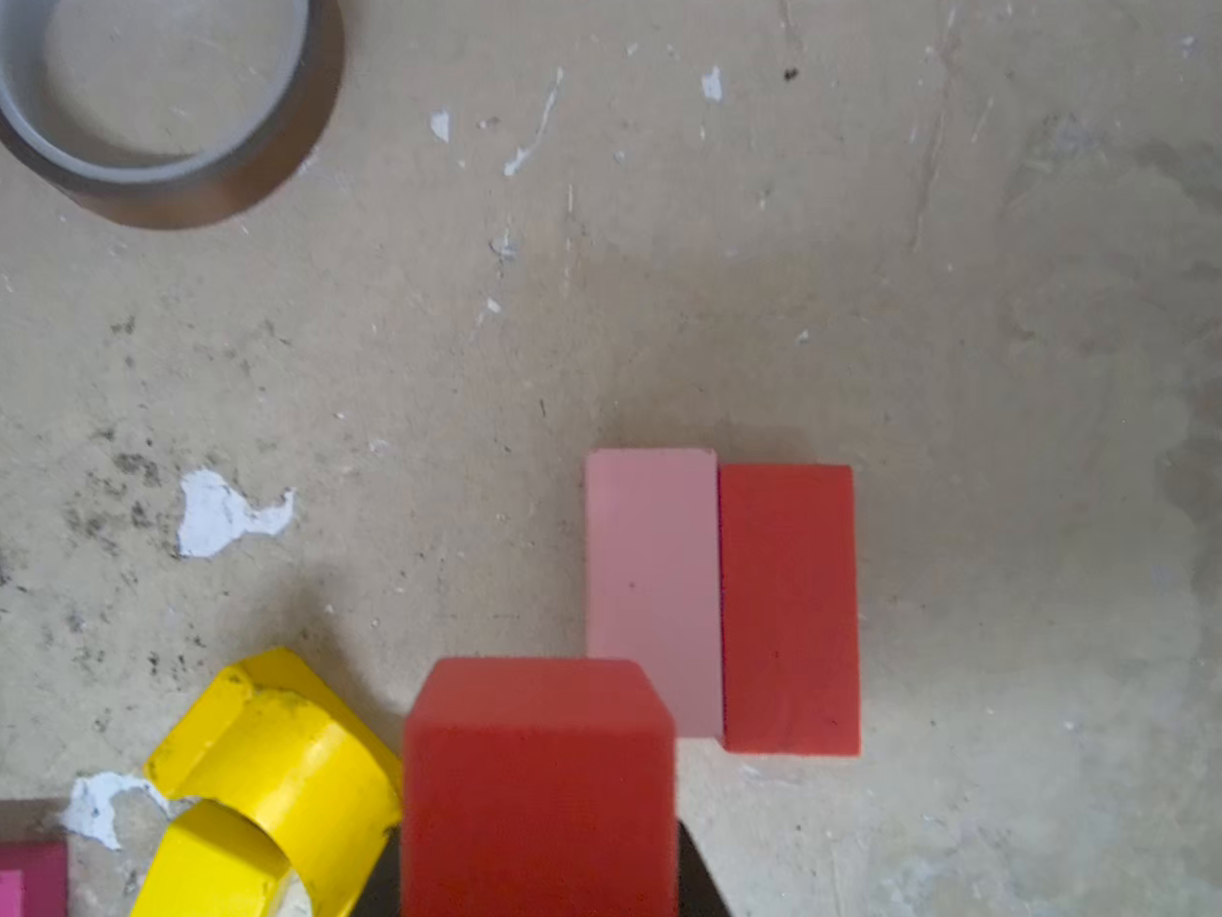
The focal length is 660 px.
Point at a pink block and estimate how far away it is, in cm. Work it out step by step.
Pixel: (653, 512)
Opposite edges: (587, 595), (720, 593)
Size in pixels = √((720 − 587)² + (595 − 593)²) = 133 px
Real size ≈ 2.9 cm
Depth = focal length × real size ÷ size in pixels = 660 × 2.9 ÷ 133 = 14.4 cm
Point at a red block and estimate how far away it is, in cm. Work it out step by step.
Pixel: (790, 557)
Opposite edges: (722, 611), (856, 609)
Size in pixels = √((856 − 722)² + (611 − 609)²) = 134 px
Real size ≈ 2.9 cm
Depth = focal length × real size ÷ size in pixels = 660 × 2.9 ÷ 134 = 14.3 cm
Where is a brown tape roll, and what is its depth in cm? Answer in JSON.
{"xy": [146, 191], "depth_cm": 16.1}
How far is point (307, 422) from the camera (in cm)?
16.9
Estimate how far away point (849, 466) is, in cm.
14.7
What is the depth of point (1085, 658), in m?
0.156
